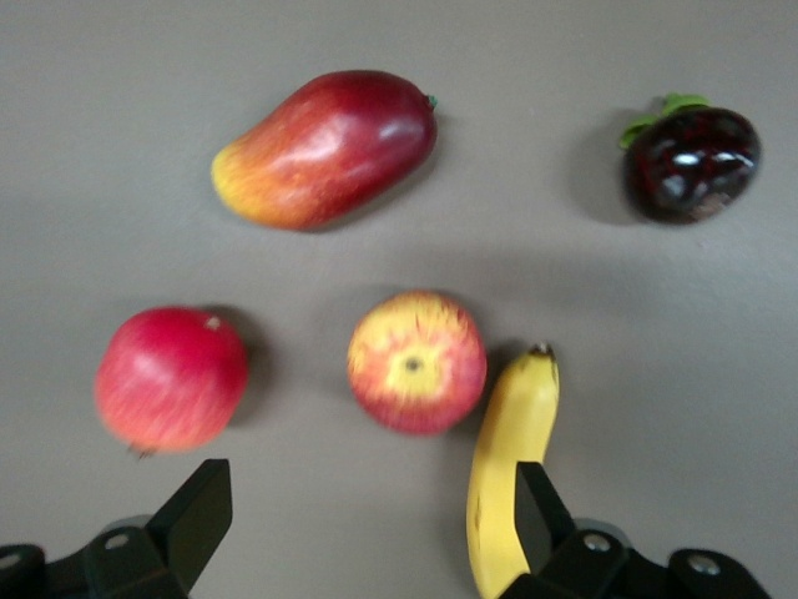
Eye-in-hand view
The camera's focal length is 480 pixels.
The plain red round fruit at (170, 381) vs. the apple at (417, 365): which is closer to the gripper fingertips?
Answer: the apple
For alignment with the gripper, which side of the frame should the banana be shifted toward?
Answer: left
